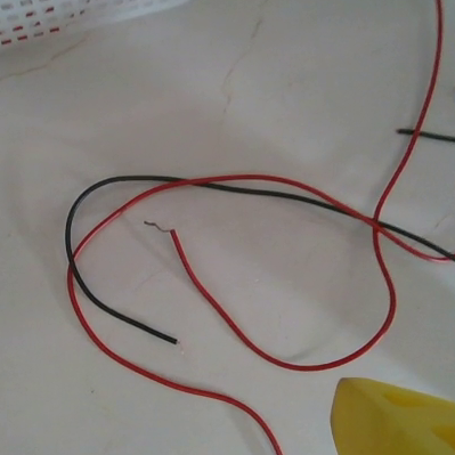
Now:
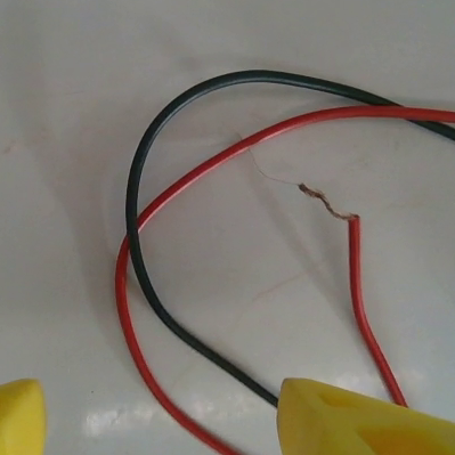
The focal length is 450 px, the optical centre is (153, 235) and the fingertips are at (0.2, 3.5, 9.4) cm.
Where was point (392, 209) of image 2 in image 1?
[198, 226]
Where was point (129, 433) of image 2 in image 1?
[87, 372]
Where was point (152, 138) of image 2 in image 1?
[73, 216]
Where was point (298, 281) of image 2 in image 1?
[161, 272]
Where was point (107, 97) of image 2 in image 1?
[50, 202]
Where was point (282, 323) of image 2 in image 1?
[158, 294]
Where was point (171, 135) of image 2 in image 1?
[83, 214]
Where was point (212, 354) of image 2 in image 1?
[125, 318]
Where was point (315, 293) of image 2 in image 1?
[171, 276]
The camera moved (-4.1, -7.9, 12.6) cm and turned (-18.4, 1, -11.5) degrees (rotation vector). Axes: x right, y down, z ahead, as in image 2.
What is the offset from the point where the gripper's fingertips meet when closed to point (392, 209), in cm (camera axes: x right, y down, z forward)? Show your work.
Same point in image 1: (198, 226)
Lens distortion: small
Without the rotation = (198, 226) rotated by (18.4, -1, 11.5) degrees = (208, 86)
Parallax in x = 208 - 392 = -184 px
Pixels from centre = 208 - 153 = 55 px
Depth = (focal length * move right - pixels from centre * move ahead) / parallax = (450 * (-4.1) - 55 * 12.6) / (-184) = (-1845 - 693) / (-184) = -2538 / (-184) = 13.8 cm
Right of the camera = (x - centre x) * depth / focal length = (392 - 153) * 13.8 / 450 = 7.3 cm
Down from the camera = (y - centre y) * depth / focal length = (209 - 235) * 13.8 / 450 = -0.8 cm
Offset = (right, down, depth) - fingertips = (7.3, -0.8, 13.8) - (0.2, 3.5, 9.4) = (7.1, -4.3, 4.4) cm
Between the fingers? no
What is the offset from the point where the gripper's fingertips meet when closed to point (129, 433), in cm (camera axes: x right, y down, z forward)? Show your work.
Same point in image 1: (87, 372)
Lens distortion: small
Without the rotation = (87, 372) rotated by (18.4, -1, 11.5) degrees = (71, 209)
Parallax in y = 209 - 433 = -224 px
Pixels from centre = 209 - 235 = -26 px
Depth = (focal length * move down - pixels from centre * move ahead) / parallax = (450 * (-7.9) - (-26) * 12.6) / (-224) = (-3555 - (-327.6)) / (-224) = -3227.4 / (-224) = 14.4 cm
Right of the camera = (x - centre x) * depth / focal length = (129 - 153) * 14.4 / 450 = -0.8 cm
Down from the camera = (y - centre y) * depth / focal length = (433 - 235) * 14.4 / 450 = 6.3 cm
Offset = (right, down, depth) - fingertips = (-0.8, 6.3, 14.4) - (0.2, 3.5, 9.4) = (-1.0, 2.8, 5.0) cm
Between the fingers? no
